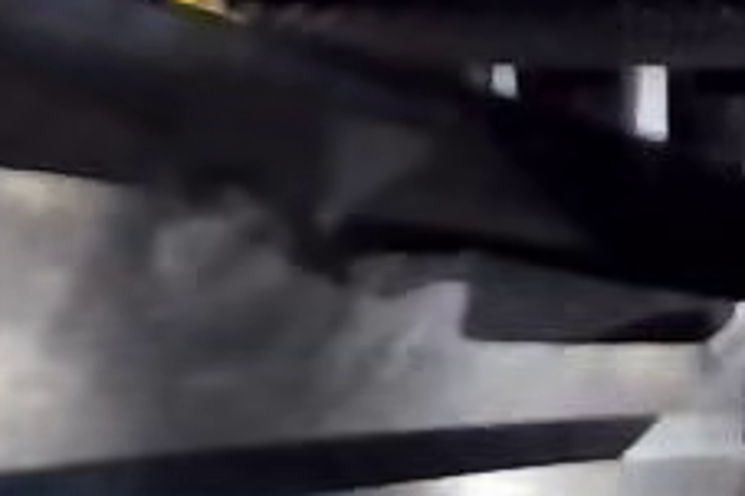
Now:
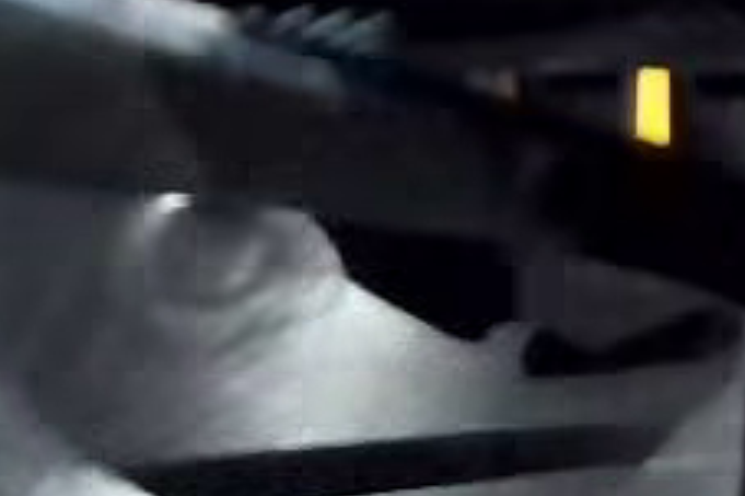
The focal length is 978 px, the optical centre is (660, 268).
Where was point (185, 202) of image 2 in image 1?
moved
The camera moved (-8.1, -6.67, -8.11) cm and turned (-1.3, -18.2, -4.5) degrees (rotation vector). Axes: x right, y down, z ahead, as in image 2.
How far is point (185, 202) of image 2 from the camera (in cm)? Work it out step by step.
Same point in image 1: it moved, so can't triangulate
Estimated depth ≈ 9.0 cm
